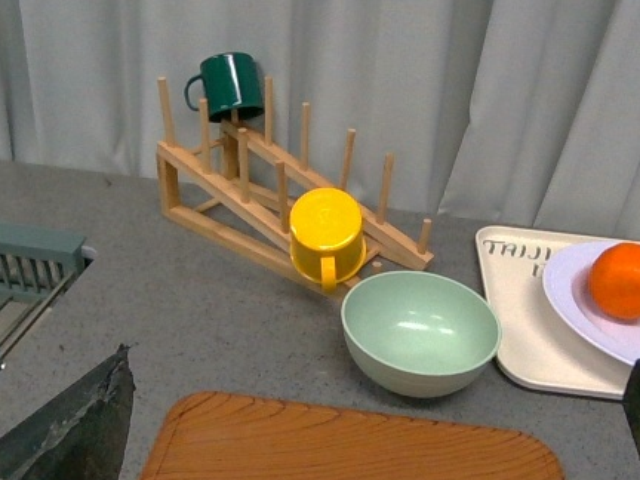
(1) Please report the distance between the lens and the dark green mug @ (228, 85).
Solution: 70.0 centimeters.
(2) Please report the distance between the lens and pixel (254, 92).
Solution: 71.0 centimeters.
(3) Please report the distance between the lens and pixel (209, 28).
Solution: 71.3 centimeters.
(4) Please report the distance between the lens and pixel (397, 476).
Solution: 41.5 centimeters.
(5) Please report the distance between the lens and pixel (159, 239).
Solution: 69.5 centimeters.
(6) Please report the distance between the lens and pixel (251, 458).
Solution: 42.1 centimeters.
